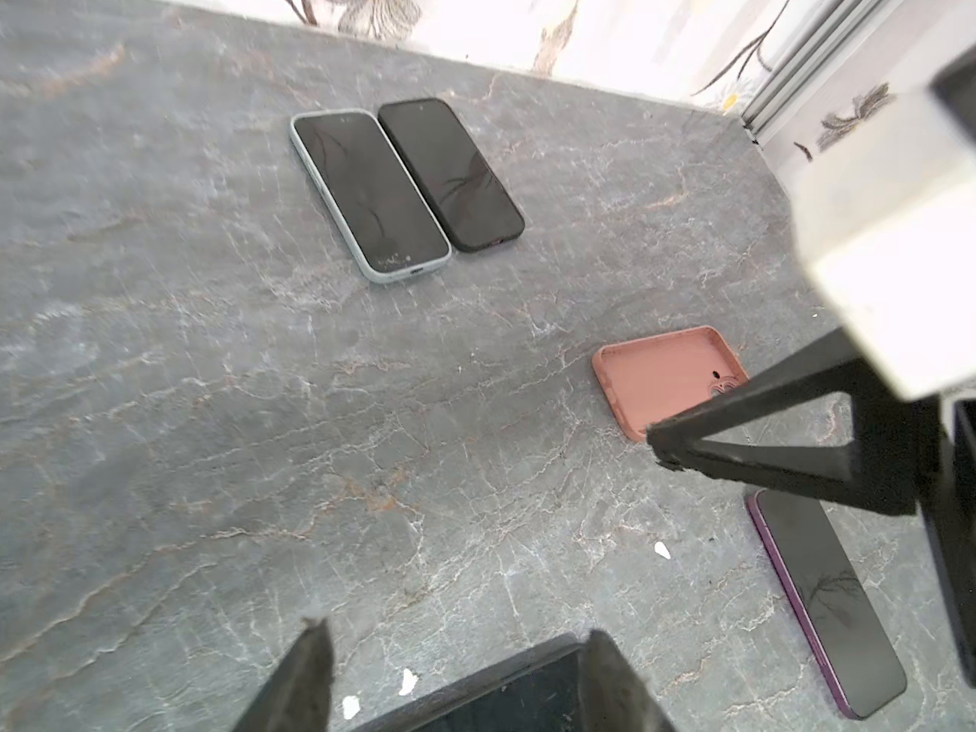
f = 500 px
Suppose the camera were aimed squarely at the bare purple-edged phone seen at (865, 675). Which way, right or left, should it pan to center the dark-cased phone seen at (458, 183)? Left.
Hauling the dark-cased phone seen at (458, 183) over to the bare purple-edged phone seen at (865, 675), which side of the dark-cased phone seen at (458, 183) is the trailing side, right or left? Left.
